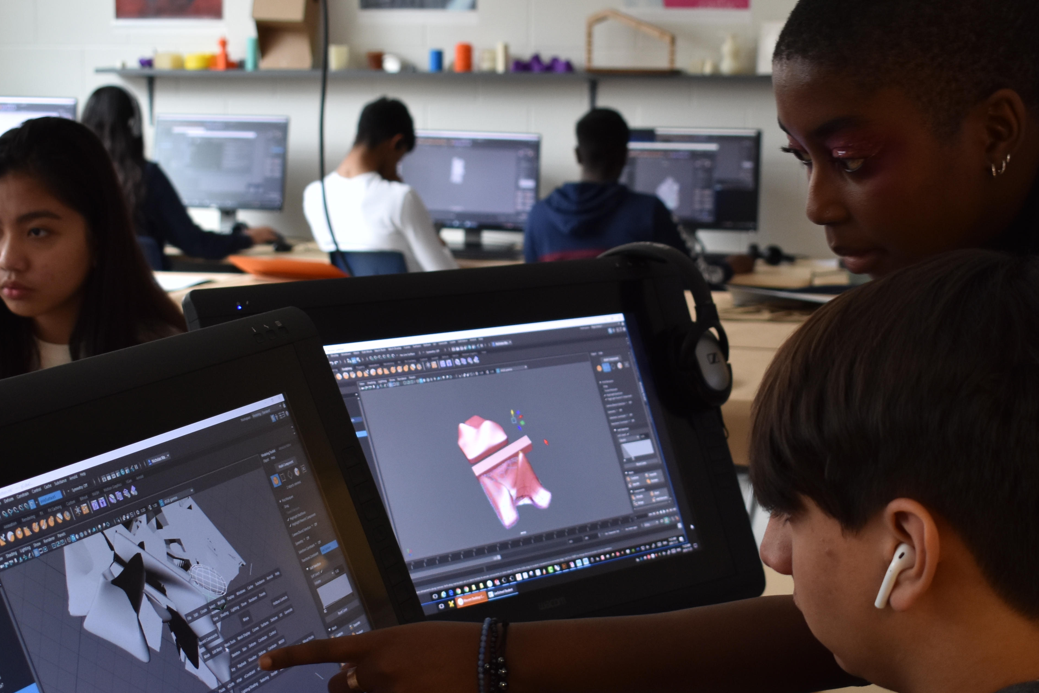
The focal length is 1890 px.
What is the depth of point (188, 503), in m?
1.421
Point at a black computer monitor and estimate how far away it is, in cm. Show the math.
Position in the image: (529, 436)
Endpoints: (194, 294), (760, 584)
Apparent span = sqrt((760 - 194)^2 + (584 - 294)^2) = 636 px
True span: about 63.4 cm
Distance = focal length * true span / apparent span = 1890 * 63.4 / 636 = 188.4 cm
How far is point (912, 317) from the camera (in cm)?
134.1
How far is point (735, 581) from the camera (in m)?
1.996
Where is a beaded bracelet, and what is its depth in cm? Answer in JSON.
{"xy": [492, 673], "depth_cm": 161.0}
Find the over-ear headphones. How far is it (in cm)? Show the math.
Position in the image: (696, 338)
Endpoints: (653, 241), (724, 402)
Apparent span = sqrt((724 - 653)^2 + (402 - 241)^2) = 176 px
True span: about 18.4 cm
Distance = focal length * true span / apparent span = 1890 * 18.4 / 176 = 197.6 cm
